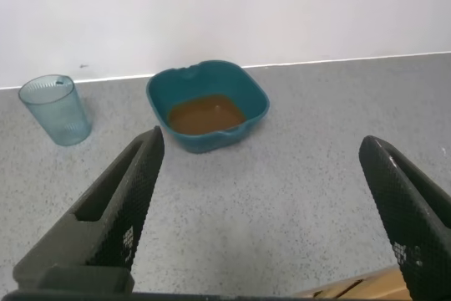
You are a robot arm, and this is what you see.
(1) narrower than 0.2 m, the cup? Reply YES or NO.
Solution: YES
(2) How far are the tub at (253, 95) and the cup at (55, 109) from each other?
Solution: 0.355 m
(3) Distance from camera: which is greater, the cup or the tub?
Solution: the tub
